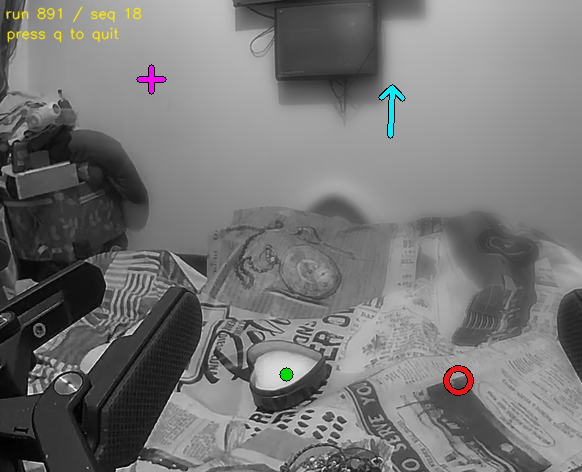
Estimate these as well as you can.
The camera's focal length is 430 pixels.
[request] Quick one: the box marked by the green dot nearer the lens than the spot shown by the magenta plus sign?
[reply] Yes.
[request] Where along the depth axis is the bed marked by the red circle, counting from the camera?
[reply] 1.5 feet.
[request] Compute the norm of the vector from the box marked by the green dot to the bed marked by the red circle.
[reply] 0.7 feet.
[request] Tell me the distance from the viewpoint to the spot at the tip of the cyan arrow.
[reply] 4.9 feet.
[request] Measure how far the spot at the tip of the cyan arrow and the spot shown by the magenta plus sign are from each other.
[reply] 3.5 feet.
